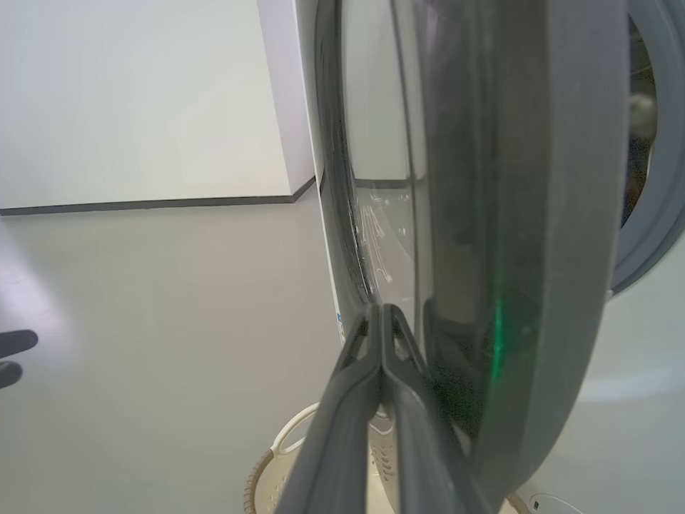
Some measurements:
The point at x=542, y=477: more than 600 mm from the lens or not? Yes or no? No.
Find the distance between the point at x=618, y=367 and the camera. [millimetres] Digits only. 223
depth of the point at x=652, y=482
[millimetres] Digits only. 214
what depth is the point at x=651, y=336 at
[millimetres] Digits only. 202
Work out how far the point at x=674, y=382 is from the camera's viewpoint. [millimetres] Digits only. 187
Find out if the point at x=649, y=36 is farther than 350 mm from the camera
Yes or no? No.
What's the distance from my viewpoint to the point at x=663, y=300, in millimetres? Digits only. 191
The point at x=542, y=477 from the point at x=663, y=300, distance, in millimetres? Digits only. 215
